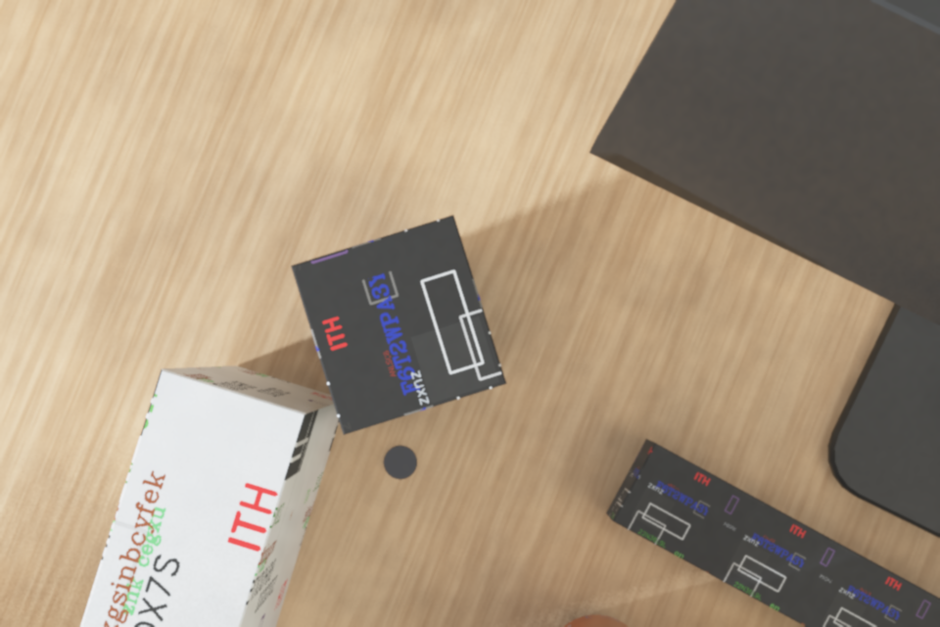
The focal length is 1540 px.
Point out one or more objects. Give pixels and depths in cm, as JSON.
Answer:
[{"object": "coin", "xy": [399, 461], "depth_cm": 82.1}]

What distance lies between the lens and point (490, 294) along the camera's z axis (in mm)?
826

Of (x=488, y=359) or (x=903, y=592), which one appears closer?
(x=488, y=359)

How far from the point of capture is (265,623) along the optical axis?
2.449 feet

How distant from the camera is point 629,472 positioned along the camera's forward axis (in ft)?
2.682

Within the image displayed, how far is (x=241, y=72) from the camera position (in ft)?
2.720

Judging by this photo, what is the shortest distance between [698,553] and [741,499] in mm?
35

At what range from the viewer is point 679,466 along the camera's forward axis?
0.783 meters

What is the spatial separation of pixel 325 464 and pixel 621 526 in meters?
0.161

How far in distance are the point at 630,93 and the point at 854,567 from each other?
1.162 feet

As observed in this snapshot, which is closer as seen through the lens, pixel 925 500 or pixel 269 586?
pixel 269 586

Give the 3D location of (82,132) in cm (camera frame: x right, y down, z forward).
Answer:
(-20.8, -9.7, 82.8)

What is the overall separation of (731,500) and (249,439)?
27.6cm

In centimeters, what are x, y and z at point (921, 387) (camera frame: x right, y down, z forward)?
(23.9, 3.9, 81.4)

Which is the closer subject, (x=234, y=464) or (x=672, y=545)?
(x=234, y=464)

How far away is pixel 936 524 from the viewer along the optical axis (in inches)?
31.98

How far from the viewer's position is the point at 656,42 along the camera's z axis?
17.50 inches

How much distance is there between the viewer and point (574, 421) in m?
0.824
